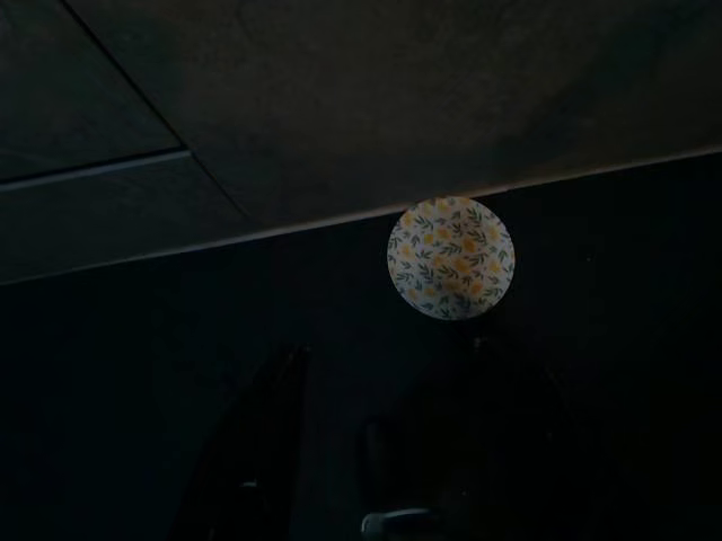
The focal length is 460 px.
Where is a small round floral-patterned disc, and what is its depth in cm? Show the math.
Position in the image: (452, 259)
Edge pixels: (387, 259), (514, 259)
Size in the image = 514 − 387 = 127 px
True size ≈ 19.1 cm
Depth = focal length × true size ÷ size in the image = 460 × 19.1 ÷ 127 = 69.2 cm
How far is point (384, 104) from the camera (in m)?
0.356
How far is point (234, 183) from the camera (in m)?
0.446
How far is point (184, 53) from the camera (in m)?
0.259
